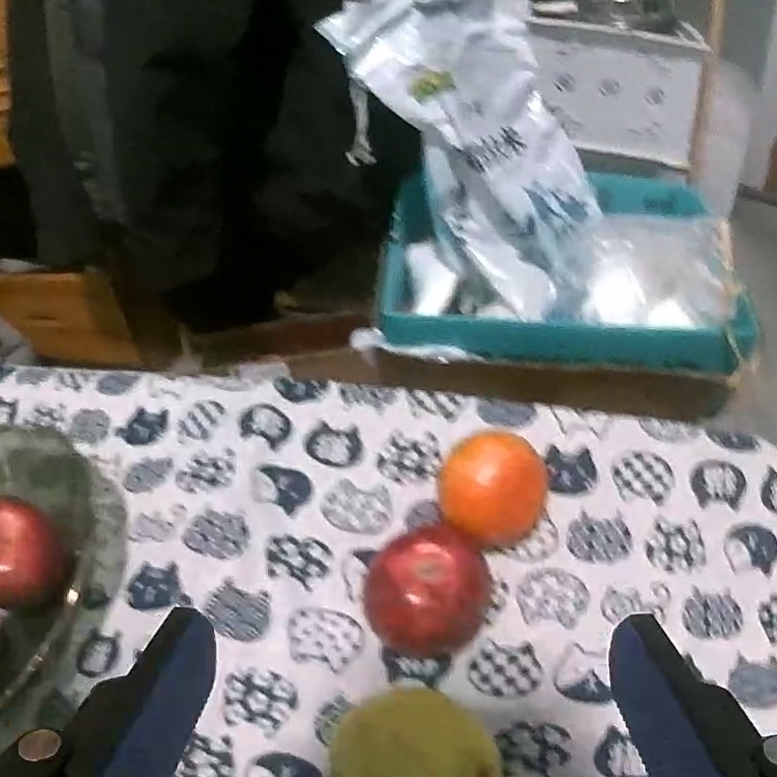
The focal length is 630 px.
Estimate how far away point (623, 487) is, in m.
0.389
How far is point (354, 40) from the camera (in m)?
0.441
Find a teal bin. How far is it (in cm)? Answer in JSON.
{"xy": [720, 350], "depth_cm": 51.5}
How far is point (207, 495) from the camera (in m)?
0.379
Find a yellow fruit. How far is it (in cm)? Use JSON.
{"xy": [410, 759], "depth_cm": 24.4}
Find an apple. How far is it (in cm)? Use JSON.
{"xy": [427, 593], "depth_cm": 30.1}
